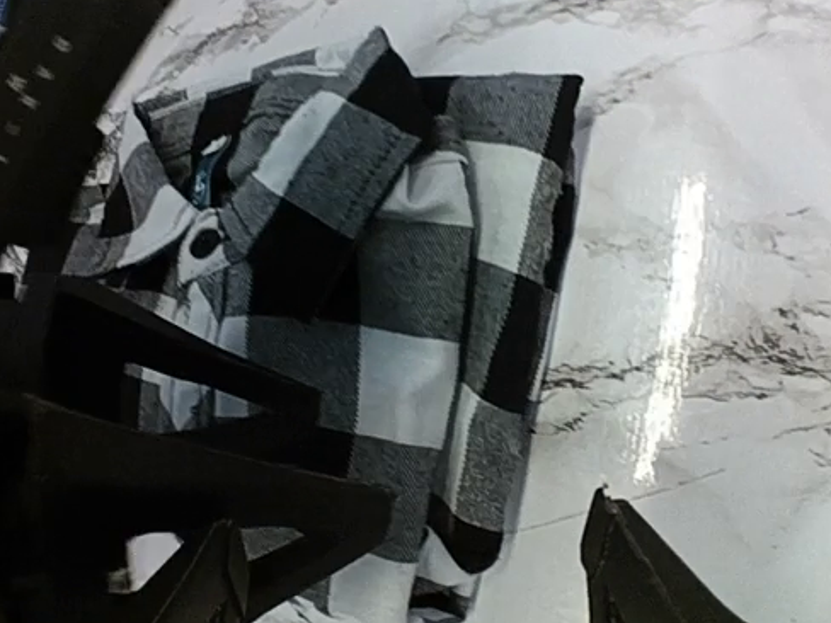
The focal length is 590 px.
Toward which side of the frame must the cloth located at (353, 222) be moved to get to the dark button located at (206, 240)? Choose left or right.
[a] right [b] left
b

Would going 2 inches forward leave the gripper's fingertips short of the dark button located at (206, 240)?
[a] No [b] Yes
b

